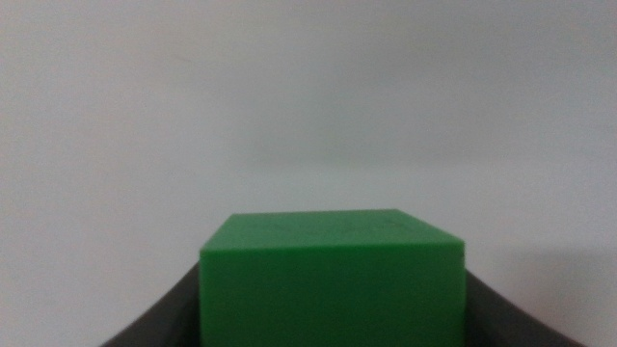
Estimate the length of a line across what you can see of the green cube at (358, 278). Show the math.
Physical size ≈ 5.7 cm
Opposite edges: (200, 278), (465, 278)
Size in the image = 465 - 200 = 265 px
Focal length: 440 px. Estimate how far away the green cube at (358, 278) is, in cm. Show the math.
Depth = focal length · physical size / size in the image = 440 · 5.7 / 265 = 9.5 cm
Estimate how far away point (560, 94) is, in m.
0.216
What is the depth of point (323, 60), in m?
0.207
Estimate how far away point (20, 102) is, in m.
0.196
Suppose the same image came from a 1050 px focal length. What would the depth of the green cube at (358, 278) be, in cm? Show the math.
Depth = focal length · physical size / size in the image = 1050 · 5.7 / 265 = 22.6 cm
